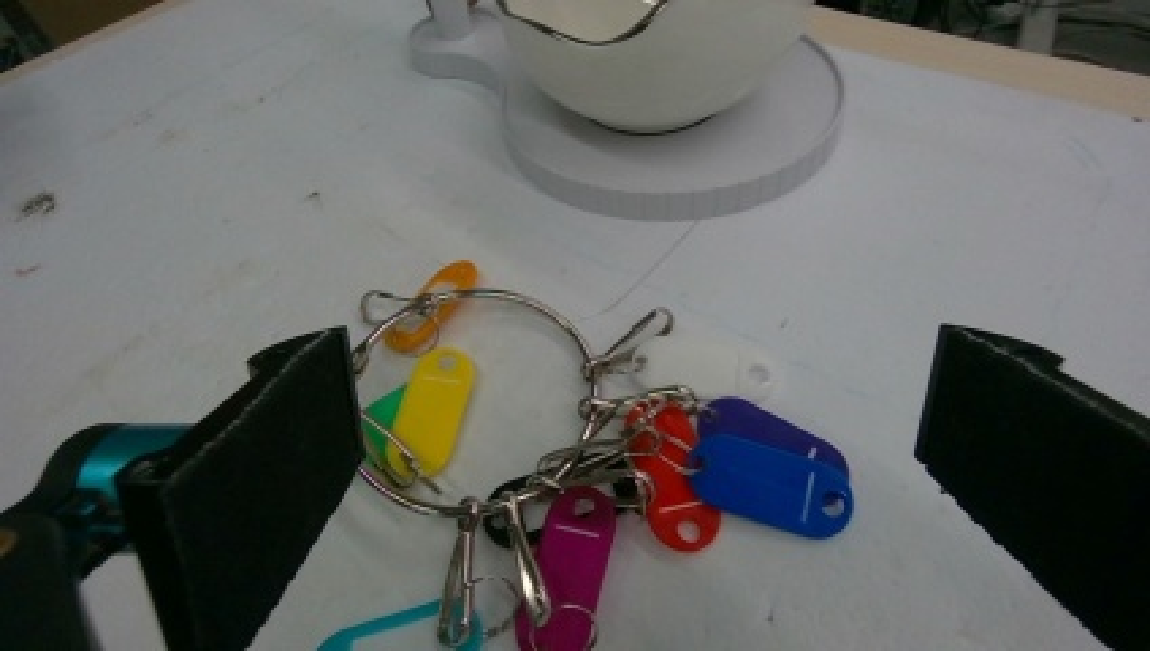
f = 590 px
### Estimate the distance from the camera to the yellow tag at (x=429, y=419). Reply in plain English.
7.7 inches or so.

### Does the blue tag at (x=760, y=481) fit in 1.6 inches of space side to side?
yes

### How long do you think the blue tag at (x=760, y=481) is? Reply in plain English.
It measures roughly 1.8 inches.

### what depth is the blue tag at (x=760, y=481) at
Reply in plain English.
It's 6.7 inches away.

